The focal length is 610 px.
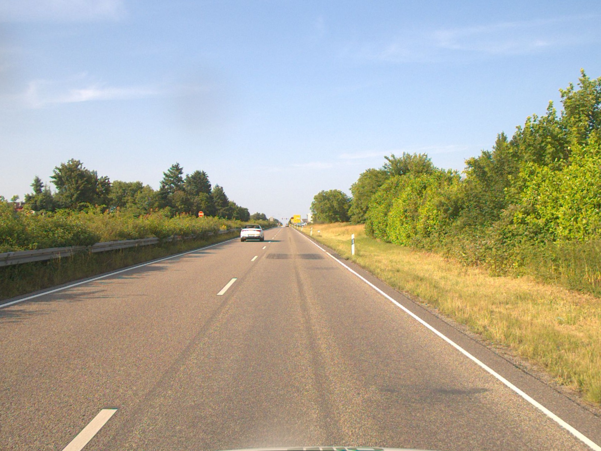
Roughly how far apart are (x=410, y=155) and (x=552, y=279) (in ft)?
123

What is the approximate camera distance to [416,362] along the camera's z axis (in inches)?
272

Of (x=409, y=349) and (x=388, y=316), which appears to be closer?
(x=409, y=349)

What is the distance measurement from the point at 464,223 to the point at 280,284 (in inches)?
648

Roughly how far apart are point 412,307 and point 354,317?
6.17 feet

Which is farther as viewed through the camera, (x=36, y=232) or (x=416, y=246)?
(x=416, y=246)

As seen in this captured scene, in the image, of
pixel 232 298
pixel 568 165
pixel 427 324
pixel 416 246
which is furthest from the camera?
pixel 416 246

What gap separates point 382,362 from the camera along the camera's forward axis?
22.5ft

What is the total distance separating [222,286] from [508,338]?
7739 mm

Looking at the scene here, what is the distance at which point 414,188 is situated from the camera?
35999 mm

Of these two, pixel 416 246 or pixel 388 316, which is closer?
pixel 388 316

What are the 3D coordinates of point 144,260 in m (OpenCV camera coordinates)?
(-6.22, 1.33, 24.19)

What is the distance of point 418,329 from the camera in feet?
29.2

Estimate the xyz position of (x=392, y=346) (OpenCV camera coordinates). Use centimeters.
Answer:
(118, 147, 773)

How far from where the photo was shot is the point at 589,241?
15247 millimetres

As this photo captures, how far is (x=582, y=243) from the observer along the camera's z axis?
15.9 metres

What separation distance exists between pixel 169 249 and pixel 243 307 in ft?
68.5

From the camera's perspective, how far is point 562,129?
2317cm

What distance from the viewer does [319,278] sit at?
17.5 metres

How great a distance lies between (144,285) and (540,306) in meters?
9.07

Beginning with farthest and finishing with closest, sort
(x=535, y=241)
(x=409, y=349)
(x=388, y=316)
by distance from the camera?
(x=535, y=241) → (x=388, y=316) → (x=409, y=349)

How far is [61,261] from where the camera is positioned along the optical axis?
669 inches

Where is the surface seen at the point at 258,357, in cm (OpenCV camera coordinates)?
(-49, 146, 705)
